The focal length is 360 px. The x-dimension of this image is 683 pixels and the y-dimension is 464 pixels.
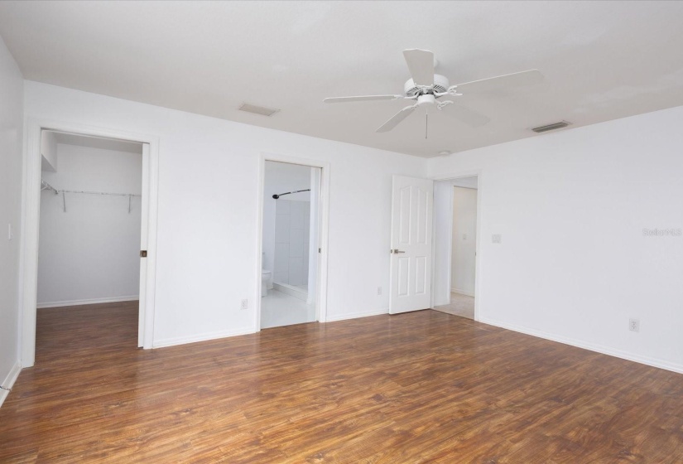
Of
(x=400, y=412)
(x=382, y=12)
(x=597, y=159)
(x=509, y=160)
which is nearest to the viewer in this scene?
(x=382, y=12)

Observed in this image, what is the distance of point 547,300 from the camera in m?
4.23

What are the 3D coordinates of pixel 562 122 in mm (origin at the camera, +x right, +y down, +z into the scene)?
(2340, -1161, 3760)

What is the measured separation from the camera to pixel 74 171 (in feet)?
17.7

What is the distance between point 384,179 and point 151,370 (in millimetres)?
3761

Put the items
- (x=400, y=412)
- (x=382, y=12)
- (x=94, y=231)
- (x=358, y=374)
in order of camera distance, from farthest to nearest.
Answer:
(x=94, y=231) > (x=358, y=374) > (x=400, y=412) > (x=382, y=12)

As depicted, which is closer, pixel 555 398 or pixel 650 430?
pixel 650 430

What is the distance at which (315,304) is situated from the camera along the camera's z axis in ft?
17.1

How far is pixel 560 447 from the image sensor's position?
2074 millimetres

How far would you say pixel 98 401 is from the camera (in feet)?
8.09

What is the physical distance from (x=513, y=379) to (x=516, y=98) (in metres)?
2.43

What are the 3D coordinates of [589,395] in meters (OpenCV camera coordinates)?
(1.91, 1.26, 2.74)

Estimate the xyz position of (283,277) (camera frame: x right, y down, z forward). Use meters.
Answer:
(-1.14, 0.89, 7.00)

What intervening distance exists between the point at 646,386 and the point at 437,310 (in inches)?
113

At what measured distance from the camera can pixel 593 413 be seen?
2465 millimetres

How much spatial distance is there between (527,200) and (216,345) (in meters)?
4.04

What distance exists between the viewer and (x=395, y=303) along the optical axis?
5.27 metres

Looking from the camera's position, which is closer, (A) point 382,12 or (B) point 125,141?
(A) point 382,12

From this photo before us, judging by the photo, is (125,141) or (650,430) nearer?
(650,430)

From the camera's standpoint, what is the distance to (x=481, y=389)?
2811mm

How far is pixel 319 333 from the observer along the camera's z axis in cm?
423

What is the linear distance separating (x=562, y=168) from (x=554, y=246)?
0.91 m

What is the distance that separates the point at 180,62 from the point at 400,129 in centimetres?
243
